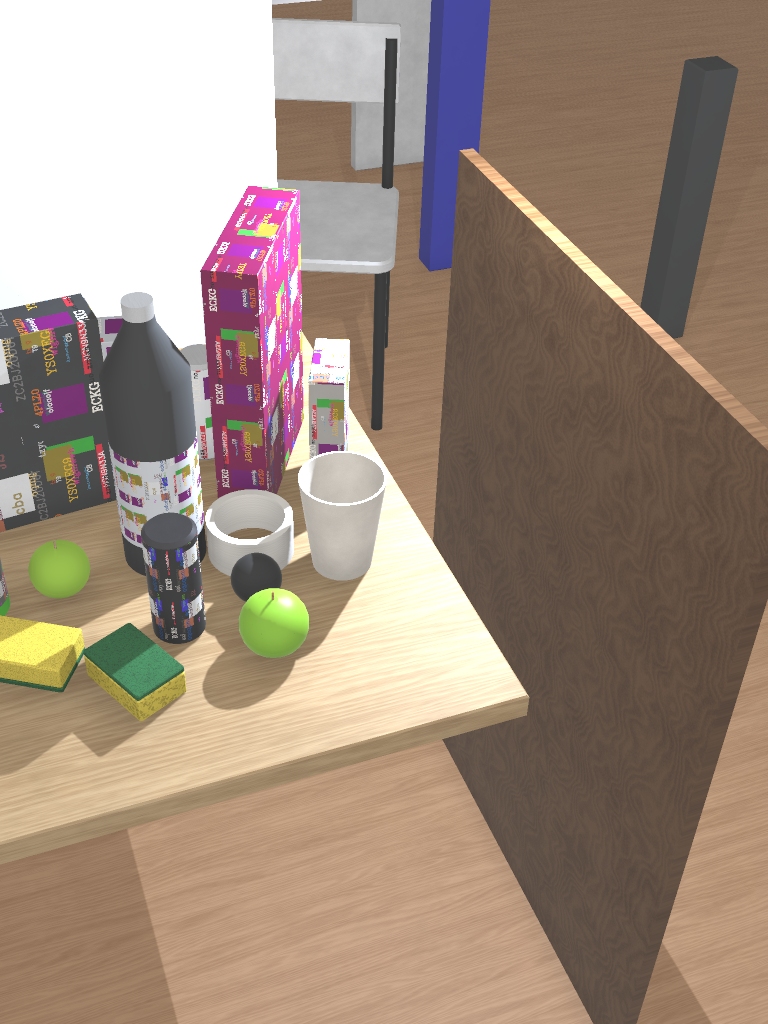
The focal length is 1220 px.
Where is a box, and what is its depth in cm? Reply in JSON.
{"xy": [329, 397], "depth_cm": 130.5}
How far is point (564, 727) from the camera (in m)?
1.72
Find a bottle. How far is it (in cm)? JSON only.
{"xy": [150, 427], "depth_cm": 118.0}
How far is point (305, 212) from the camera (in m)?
2.91
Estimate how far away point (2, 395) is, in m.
1.26
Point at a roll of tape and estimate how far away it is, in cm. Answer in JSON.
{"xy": [244, 516], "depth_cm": 136.0}
